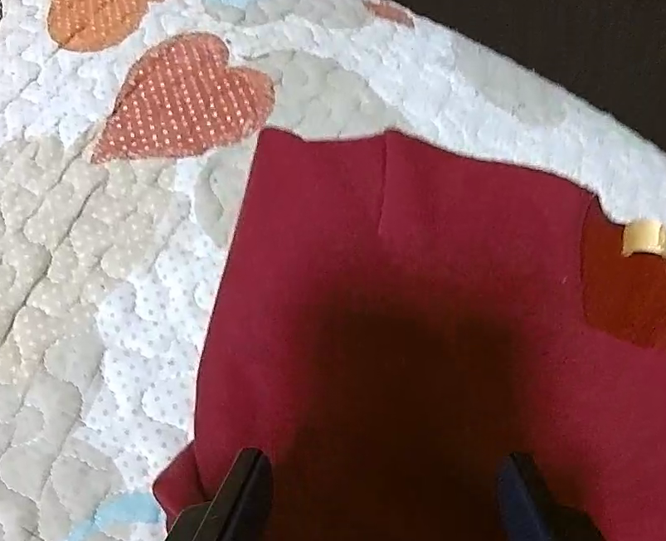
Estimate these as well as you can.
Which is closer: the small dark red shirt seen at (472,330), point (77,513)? Point (77,513).
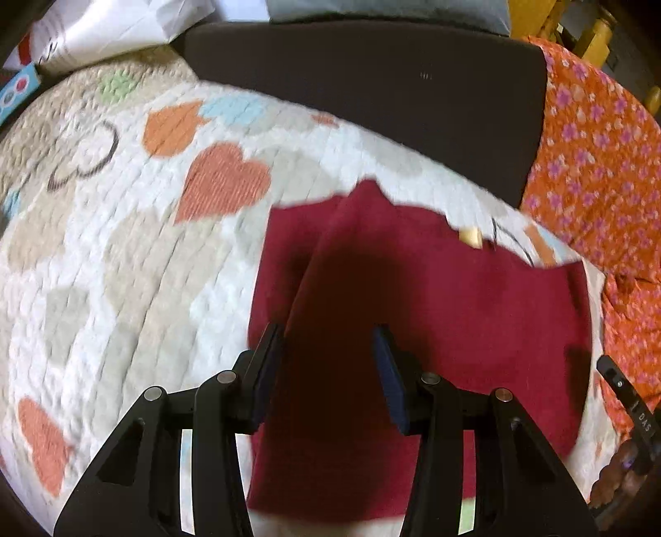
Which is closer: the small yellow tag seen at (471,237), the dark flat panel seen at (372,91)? The small yellow tag.
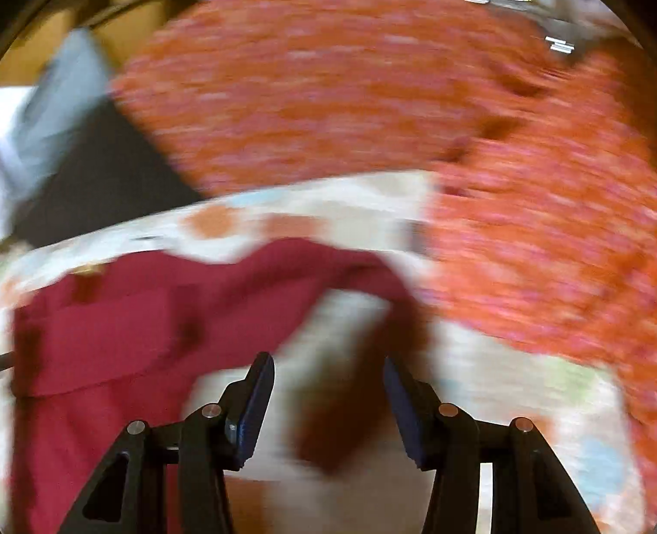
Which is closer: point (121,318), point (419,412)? Point (419,412).
